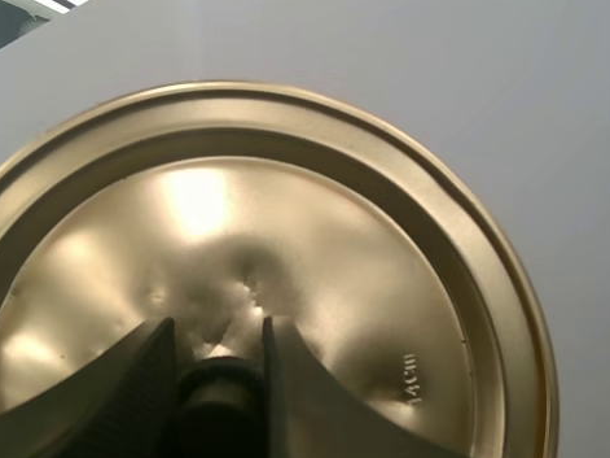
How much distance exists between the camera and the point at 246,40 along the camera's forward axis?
253mm

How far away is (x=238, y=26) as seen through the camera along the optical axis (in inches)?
9.98

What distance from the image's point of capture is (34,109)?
24.4 cm

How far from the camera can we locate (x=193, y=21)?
0.253 metres

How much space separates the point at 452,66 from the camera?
0.258 m

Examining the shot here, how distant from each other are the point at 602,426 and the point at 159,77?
0.272 metres

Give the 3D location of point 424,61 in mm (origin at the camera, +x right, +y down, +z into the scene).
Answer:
(61, -85, 257)

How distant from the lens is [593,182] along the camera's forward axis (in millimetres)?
255

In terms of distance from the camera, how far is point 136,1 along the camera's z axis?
0.825 feet

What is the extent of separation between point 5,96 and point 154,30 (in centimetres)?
8.2

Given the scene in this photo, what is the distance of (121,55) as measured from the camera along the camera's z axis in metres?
0.247

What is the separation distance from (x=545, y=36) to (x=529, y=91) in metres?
0.031

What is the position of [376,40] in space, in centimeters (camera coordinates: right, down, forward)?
(3.6, -9.7, 25.7)

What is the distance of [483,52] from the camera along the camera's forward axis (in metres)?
0.259

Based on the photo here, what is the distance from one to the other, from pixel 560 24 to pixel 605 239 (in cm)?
11.2

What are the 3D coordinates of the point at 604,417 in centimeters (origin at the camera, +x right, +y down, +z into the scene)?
(14.0, 8.8, 24.6)

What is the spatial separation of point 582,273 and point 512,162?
62 mm

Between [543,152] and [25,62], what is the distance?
26.6 cm
